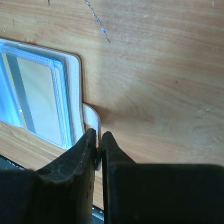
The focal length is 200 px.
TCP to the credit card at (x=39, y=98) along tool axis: 3.8 cm
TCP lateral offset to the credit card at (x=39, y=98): 5.3 cm to the left
